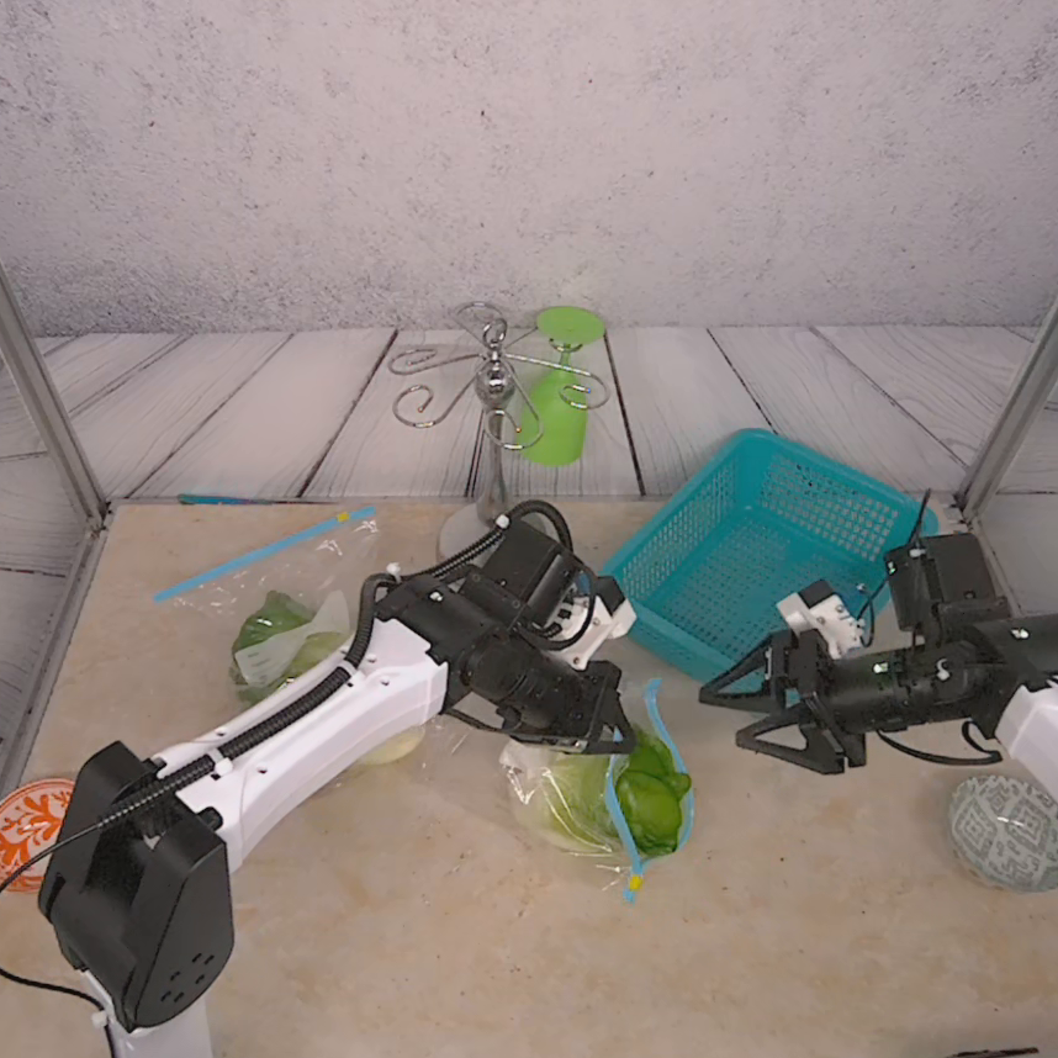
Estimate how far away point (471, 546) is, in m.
0.675
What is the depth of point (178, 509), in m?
1.244
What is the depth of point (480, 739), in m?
1.014
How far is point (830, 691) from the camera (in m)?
0.683
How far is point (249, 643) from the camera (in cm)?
97.5
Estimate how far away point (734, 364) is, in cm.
112.4
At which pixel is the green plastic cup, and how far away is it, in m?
(559, 417), 1.093 m
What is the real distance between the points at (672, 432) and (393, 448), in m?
0.362
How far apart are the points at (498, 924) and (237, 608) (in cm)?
44.9
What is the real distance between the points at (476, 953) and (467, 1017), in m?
0.054
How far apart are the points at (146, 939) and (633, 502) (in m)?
0.918
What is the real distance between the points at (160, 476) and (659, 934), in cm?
84.8
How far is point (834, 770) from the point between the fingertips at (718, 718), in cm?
9.6
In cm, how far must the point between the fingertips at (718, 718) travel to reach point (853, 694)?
12.1
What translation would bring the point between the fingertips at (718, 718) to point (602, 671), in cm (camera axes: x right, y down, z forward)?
-10.1, -4.4, -5.0
